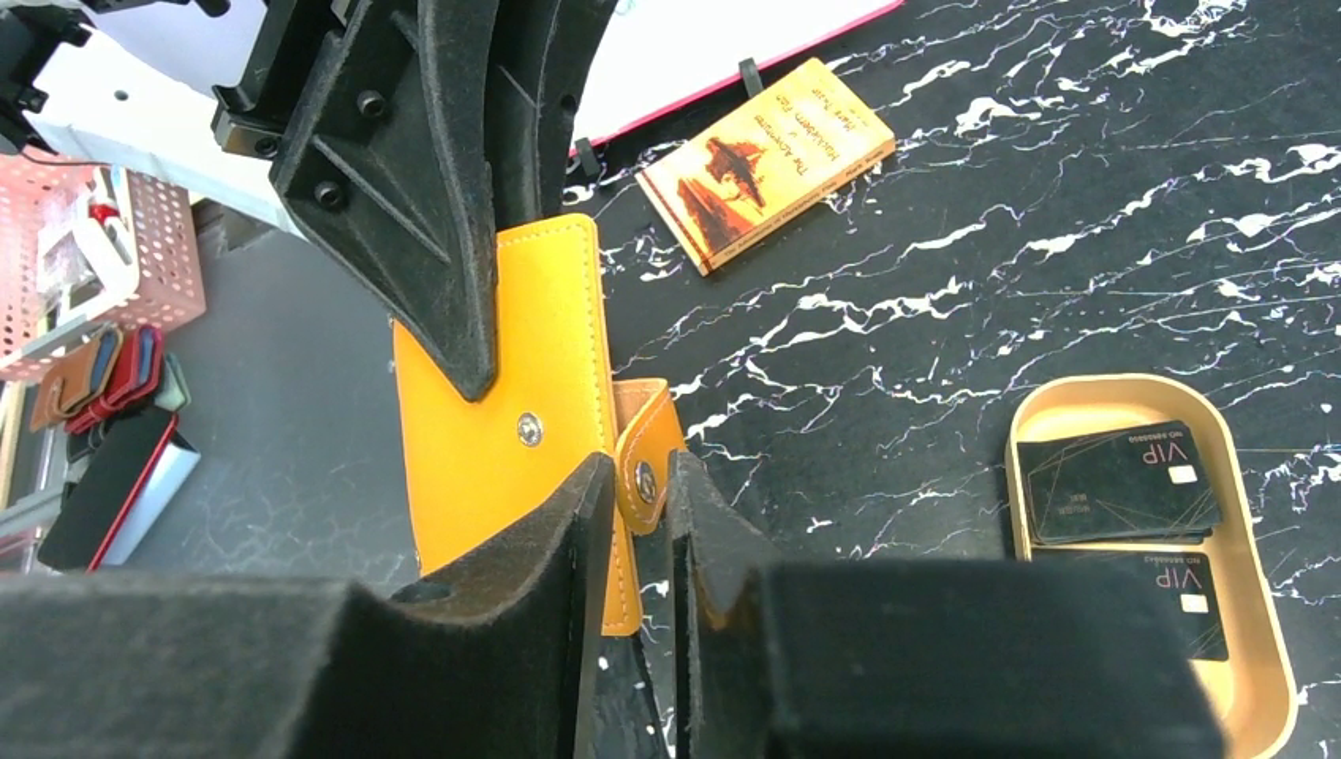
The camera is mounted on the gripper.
Q: Let me know the depth of the tan tray.
A: 0.383 meters
Q: how long is the orange booklet actually, not in the image
A: 0.173 meters
Q: Which is nearest the camera out of the wallet at (495,449) and the orange booklet?
A: the wallet
Q: Give an estimate of the distance between the tan tray at (1106,402) and the orange booklet at (802,138).
A: 0.285 meters
